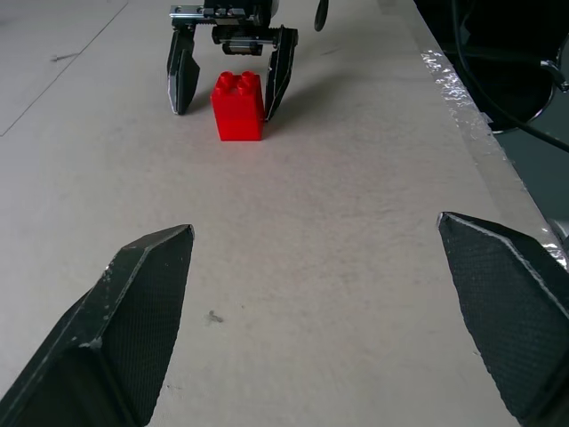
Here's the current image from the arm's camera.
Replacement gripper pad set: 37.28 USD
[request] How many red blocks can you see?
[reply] One
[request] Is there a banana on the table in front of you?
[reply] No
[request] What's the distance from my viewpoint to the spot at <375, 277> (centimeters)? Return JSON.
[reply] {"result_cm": 17.4}
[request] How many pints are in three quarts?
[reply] Six pints
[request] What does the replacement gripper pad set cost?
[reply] 37.28 USD
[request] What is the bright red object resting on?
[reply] A pale tabletop
